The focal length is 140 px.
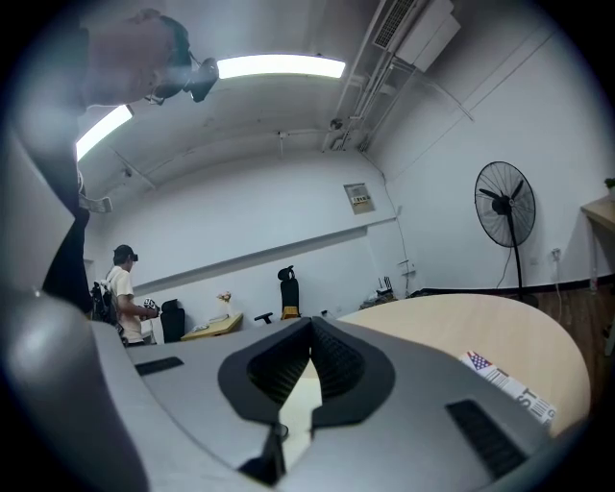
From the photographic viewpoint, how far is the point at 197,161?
1668 millimetres

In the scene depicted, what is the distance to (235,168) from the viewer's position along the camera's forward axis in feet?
6.336

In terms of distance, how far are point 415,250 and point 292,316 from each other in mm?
2172

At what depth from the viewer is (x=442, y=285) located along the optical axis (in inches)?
67.20

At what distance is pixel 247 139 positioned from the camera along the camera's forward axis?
1618mm

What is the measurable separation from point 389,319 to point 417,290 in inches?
84.51

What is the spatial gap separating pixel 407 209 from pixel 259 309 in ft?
8.782

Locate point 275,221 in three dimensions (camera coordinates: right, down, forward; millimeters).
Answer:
(-468, -335, 1901)

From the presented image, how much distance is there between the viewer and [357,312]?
2.632ft

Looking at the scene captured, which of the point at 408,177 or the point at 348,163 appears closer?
the point at 408,177

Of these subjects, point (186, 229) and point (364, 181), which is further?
point (364, 181)

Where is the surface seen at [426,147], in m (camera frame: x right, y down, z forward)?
(1.570, -1.341, 1.417)

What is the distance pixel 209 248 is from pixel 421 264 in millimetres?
3189

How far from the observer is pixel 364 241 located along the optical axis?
2194 mm

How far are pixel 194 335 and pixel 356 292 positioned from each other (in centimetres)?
206.0

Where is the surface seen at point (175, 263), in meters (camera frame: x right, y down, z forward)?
(-1.832, 0.236, 1.544)

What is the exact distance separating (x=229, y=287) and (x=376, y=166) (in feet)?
10.396

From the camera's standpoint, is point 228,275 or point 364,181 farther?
point 364,181

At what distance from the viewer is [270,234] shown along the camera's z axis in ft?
6.094

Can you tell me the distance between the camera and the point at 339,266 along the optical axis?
2.051 meters

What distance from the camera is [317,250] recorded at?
2033mm
